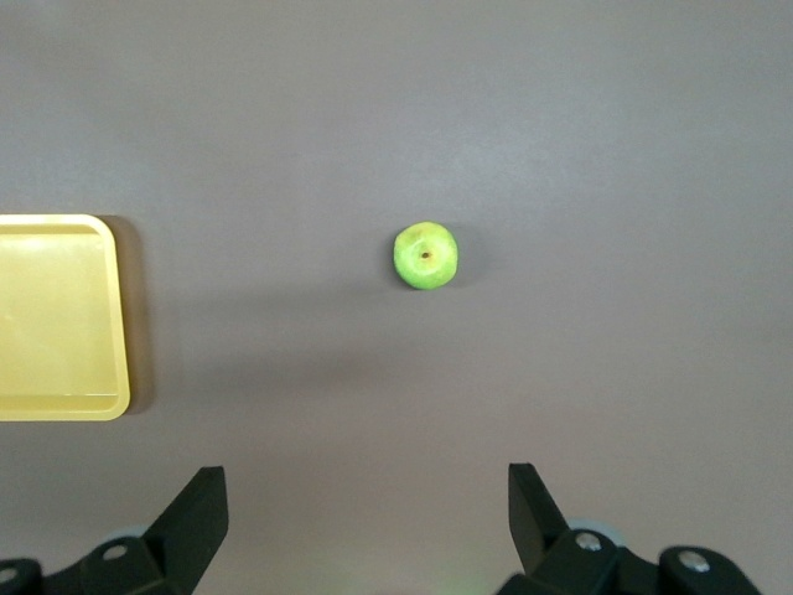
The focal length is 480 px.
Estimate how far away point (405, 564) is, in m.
0.678
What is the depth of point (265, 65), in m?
0.568
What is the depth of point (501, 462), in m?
0.648
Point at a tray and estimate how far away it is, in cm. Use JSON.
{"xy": [62, 325], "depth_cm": 62.1}
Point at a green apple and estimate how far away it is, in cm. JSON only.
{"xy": [425, 247], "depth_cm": 53.7}
